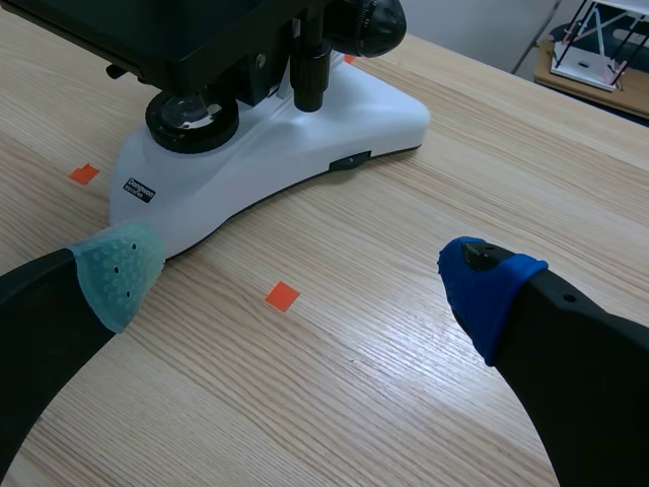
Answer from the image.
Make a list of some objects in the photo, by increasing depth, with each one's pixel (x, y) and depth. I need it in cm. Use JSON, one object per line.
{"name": "white microscope", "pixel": [258, 99], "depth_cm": 29.3}
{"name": "orange tape square", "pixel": [282, 296], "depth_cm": 30.4}
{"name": "orange tape square", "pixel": [84, 175], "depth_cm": 35.0}
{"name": "white metal stand", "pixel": [600, 71], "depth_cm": 96.8}

